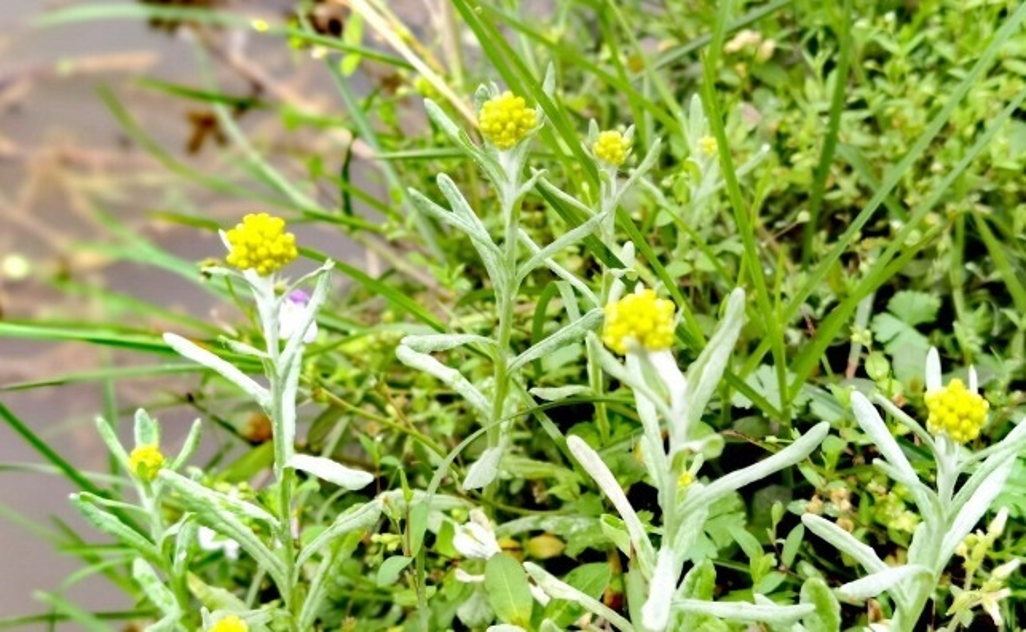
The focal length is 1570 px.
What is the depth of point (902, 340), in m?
0.45
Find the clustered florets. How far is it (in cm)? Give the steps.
Pixel: (260, 244)
Opposite edges: (228, 241), (294, 246)
Size in pixels = √((294 − 228)² + (246 − 241)²) = 66 px
True size ≈ 1.5 cm
Depth = focal length × true size ÷ size in pixels = 1570 × 1.5 ÷ 66 = 35.7 cm
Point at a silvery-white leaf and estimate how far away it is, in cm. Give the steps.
Pixel: (709, 367)
Opposite edges: (675, 444), (744, 291)
Size in pixels = √((744 − 675)² + (444 − 291)²) = 168 px
True size ≈ 3.5 cm
Depth = focal length × true size ÷ size in pixels = 1570 × 3.5 ÷ 168 = 32.7 cm
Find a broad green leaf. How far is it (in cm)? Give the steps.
Pixel: (508, 591)
Opposite edges: (495, 556), (522, 626)
Size in pixels = √((522 − 495)² + (626 − 556)²) = 75 px
True size ≈ 1.8 cm
Depth = focal length × true size ÷ size in pixels = 1570 × 1.8 ÷ 75 = 37.7 cm
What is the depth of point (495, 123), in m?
0.38
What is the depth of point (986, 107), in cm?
49.7
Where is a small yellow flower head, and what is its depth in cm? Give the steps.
Pixel: (639, 323)
Opposite edges: (602, 331), (672, 316)
Size in pixels = √((672 − 602)² + (331 − 316)²) = 72 px
True size ≈ 1.4 cm
Depth = focal length × true size ÷ size in pixels = 1570 × 1.4 ÷ 72 = 30.5 cm
